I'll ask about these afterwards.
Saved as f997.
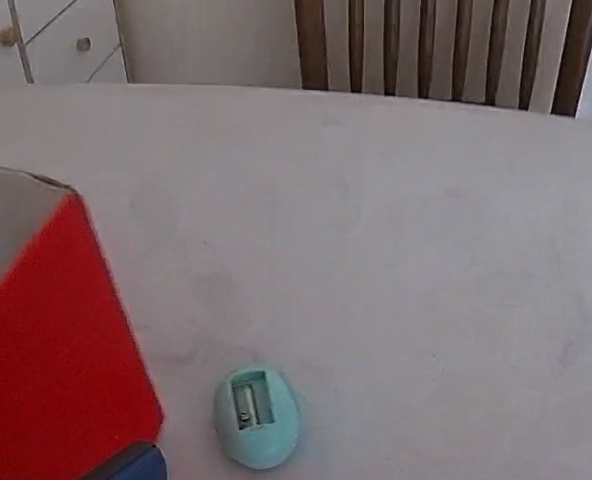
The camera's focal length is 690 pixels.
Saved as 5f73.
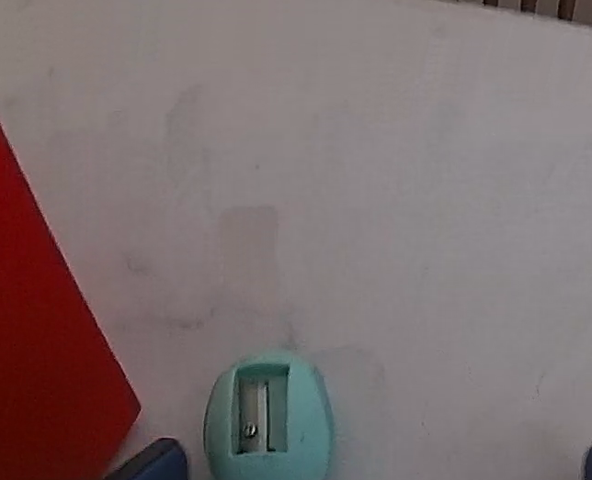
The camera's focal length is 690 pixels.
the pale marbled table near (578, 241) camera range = 20.5 centimetres
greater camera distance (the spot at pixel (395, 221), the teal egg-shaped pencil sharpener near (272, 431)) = the spot at pixel (395, 221)
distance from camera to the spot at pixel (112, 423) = 16.4 centimetres
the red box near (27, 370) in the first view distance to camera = 16.6 centimetres
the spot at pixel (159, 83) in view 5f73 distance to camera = 29.6 centimetres
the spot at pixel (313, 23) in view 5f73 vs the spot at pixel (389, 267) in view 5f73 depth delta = 11.3 centimetres
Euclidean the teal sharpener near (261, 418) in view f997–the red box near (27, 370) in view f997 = 9.1 centimetres
